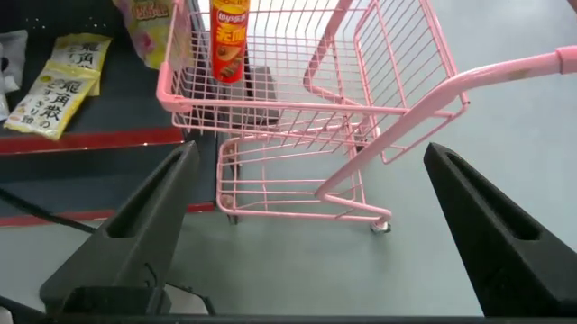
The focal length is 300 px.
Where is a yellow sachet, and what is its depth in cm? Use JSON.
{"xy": [41, 116], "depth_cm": 63.8}
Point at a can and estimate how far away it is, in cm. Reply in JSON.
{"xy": [229, 18], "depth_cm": 47.2}
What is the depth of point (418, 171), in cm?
120.6
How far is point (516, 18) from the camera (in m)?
1.691
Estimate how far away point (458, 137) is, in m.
1.314
